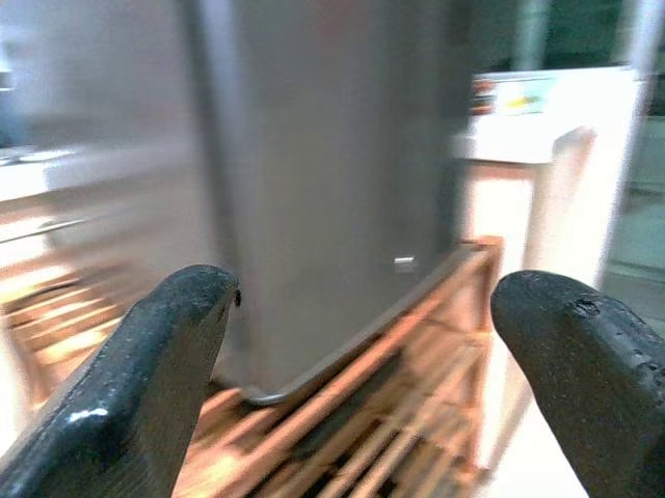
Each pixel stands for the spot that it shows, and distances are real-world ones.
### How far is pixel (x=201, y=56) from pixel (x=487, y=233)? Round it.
Around 55 cm, point to point.

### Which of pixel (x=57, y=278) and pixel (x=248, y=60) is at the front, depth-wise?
The nearer one is pixel (x=248, y=60).

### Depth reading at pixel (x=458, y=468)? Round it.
Close to 86 cm.

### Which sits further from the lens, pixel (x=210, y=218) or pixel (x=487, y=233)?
It's pixel (x=487, y=233).

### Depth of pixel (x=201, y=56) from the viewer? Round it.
I'd estimate 24 cm.

